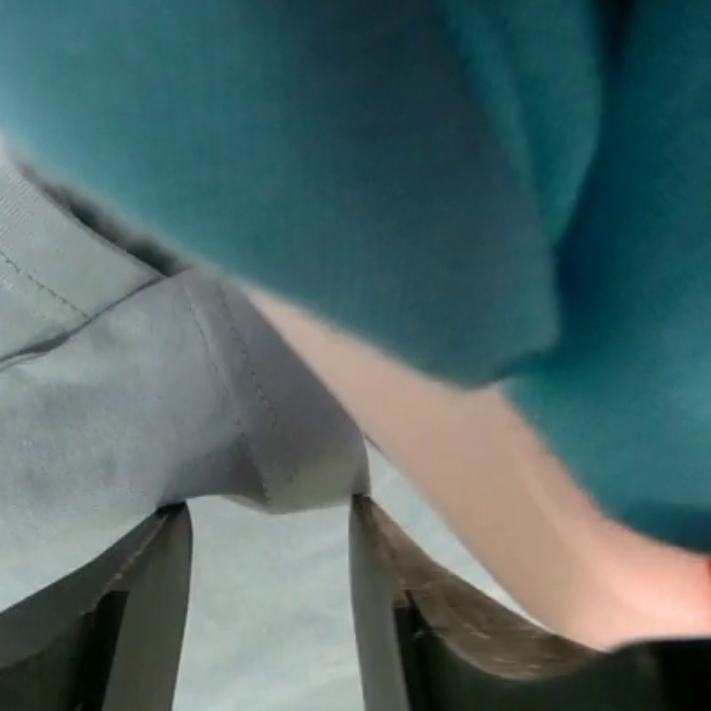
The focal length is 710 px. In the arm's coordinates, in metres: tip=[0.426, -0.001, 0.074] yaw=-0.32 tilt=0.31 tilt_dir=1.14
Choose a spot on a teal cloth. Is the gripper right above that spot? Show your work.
Teal cloth: at (586, 199)
Going straight down, the gripper lands at: (269, 456)
Gap right in the picture ≈ 0.023 m
Gap up in the picture ≈ 0.084 m
Picture right, in the arm's axes = (cos(yaw), sin(yaw)) = (cos(-0.32), sin(-0.32)) = (0.949, -0.315)
Picture up, in the arm's axes = (-sin(yaw), cos(yaw)) = (0.315, 0.949)
Move = gap right · picture right + gap up · picture up = 0.023 · (0.949, -0.315) + 0.084 · (0.315, 0.949) = (0.048, 0.072) m
Target = tip + move = (0.426, -0.001) + (0.048, 0.072) = (0.474, 0.071) m
Length of the move = √(0.048² + 0.072²) = 0.087 m
Lined up (within 0.02 m)? 0.087 ≥ 0.02, so no
